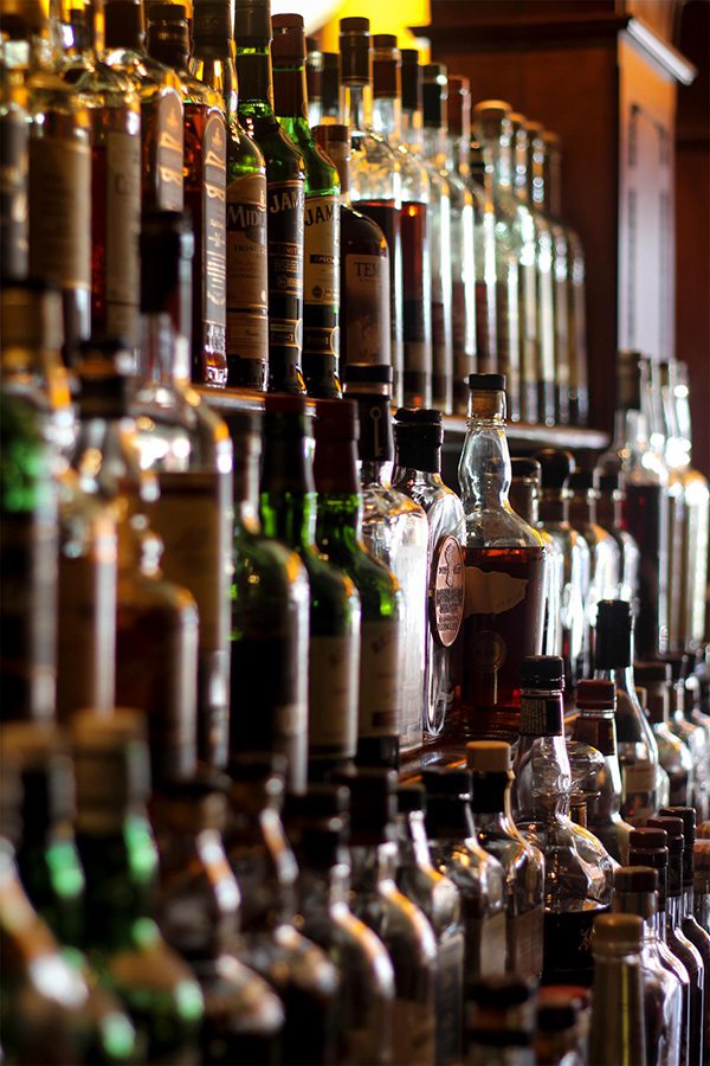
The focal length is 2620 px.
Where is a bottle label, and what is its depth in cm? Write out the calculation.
Pixel: (214, 218)
Edges: (214, 111), (214, 325)
Span in pixels = 325 - 111 = 214 px
Physical span ≈ 13.5 cm
Distance = focal length × physical span / span in pixels = 2620 × 13.5 / 214 = 165.3 cm
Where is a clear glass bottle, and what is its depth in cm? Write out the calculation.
Pixel: (392, 537)
Edges: (367, 366), (417, 753)
Span in pixels = √((417 - 367)² + (753 - 366)²) = 390 px
Physical span ≈ 27.3 cm
Distance = focal length × physical span / span in pixels = 2620 × 27.3 / 390 = 183.4 cm
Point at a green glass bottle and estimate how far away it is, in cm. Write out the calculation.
Pixel: (314, 213)
Edges: (289, 14), (331, 395)
Span in pixels = √((331 - 289)² + (395 - 14)²) = 383 px
Physical span ≈ 26.6 cm
Distance = focal length × physical span / span in pixels = 2620 × 26.6 / 383 = 182.0 cm
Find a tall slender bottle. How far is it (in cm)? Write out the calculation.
Pixel: (372, 171)
Edges: (350, 21), (400, 402)
Span in pixels = √((400 - 350)² + (402 - 21)²) = 384 px
Physical span ≈ 31.7 cm
Distance = focal length × physical span / span in pixels = 2620 × 31.7 / 384 = 216.3 cm
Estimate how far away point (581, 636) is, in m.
2.38
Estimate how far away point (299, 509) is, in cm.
155.6
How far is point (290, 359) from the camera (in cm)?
178.3
